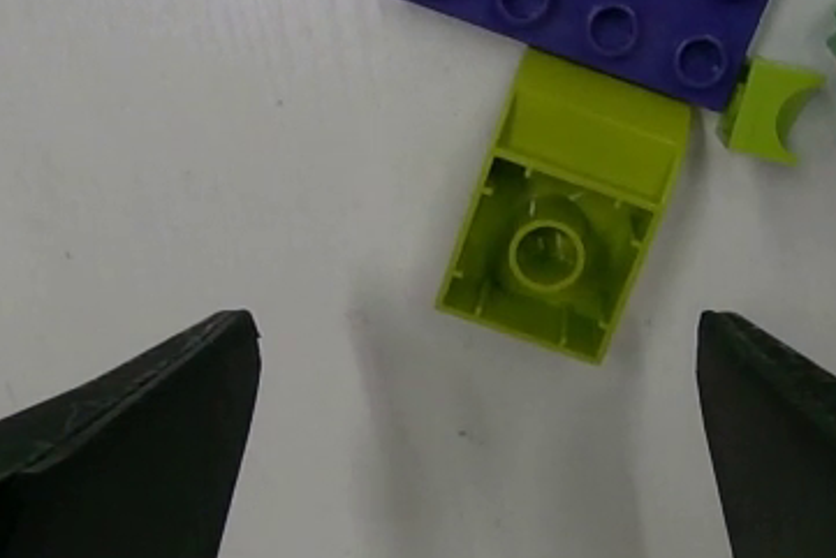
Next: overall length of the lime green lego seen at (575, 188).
48 mm

